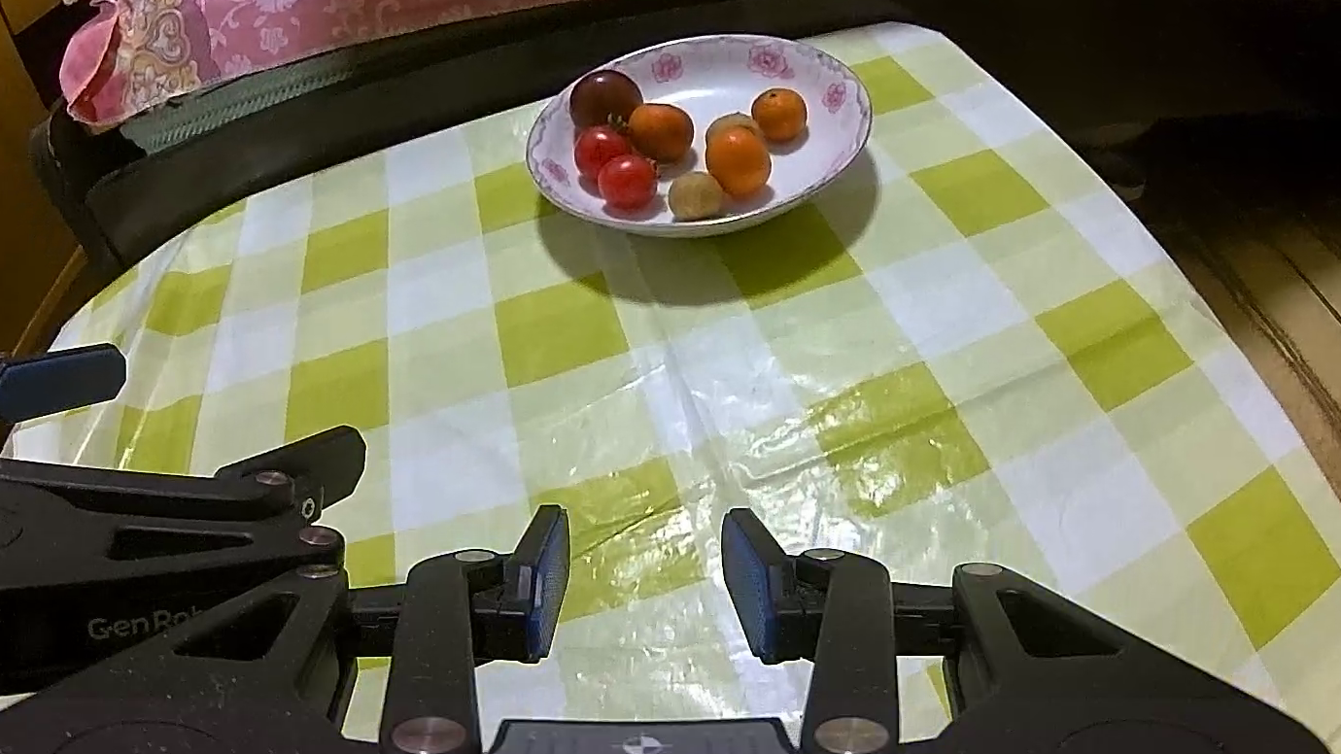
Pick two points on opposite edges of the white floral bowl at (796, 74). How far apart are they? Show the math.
Real span ~ 18.3 cm
Edges: (527, 167), (871, 106)
Apparent span = sqrt((871 - 527)**2 + (167 - 106)**2) = 349 px
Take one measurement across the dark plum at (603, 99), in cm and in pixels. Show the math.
Real span ~ 4.1 cm
Edges: (568, 99), (641, 99)
Apparent span = 641 - 568 = 73 px
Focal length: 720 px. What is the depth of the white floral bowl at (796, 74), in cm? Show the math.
Distance from the camera = focal length * real span / apparent span = 720 * 18.3 / 349 = 37.8 cm
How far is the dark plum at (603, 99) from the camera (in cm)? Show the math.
Distance from the camera = focal length * real span / apparent span = 720 * 4.1 / 73 = 40.4 cm
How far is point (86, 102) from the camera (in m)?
0.400
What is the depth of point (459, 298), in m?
0.358
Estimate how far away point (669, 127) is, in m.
0.372
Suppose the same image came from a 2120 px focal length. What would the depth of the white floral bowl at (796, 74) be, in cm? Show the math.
Distance from the camera = focal length * real span / apparent span = 2120 * 18.3 / 349 = 111.2 cm
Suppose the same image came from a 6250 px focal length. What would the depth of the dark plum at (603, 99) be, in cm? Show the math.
Distance from the camera = focal length * real span / apparent span = 6250 * 4.1 / 73 = 351.0 cm
